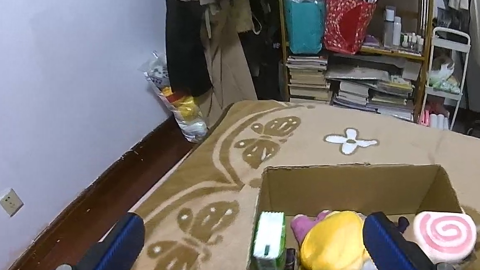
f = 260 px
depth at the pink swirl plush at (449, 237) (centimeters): 18.8
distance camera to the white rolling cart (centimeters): 78.8
